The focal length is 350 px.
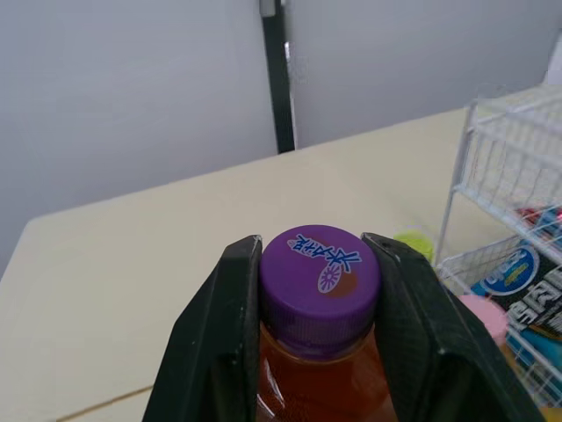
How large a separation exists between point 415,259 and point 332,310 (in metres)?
0.02

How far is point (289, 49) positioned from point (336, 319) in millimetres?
769

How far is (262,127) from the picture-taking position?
31.89 inches

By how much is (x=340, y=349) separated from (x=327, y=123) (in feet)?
2.76

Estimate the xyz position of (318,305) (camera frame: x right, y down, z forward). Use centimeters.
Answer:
(0.8, 1.9, 7.3)

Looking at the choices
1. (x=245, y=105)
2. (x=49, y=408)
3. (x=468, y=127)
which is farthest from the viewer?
(x=245, y=105)

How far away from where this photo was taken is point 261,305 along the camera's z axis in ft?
0.27

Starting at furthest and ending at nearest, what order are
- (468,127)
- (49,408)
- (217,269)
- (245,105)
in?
(245,105) > (49,408) > (468,127) > (217,269)

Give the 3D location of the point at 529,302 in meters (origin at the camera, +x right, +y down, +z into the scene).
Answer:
(0.199, 0.071, 0.274)

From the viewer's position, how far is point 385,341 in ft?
0.25

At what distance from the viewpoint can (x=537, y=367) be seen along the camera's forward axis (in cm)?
26.3

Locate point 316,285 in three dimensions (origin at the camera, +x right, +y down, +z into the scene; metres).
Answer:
(0.008, 0.016, 0.077)

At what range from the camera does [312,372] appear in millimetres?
82

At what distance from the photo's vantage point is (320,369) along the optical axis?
8.2 centimetres

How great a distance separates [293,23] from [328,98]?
191mm

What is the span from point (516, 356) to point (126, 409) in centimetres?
34.8

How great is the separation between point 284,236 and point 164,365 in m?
0.04

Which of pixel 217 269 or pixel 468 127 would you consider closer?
pixel 217 269

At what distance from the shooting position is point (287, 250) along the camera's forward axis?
86 millimetres

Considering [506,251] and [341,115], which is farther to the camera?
[341,115]

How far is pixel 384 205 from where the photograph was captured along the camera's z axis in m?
0.51

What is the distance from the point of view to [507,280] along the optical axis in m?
0.29

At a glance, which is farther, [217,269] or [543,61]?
[543,61]
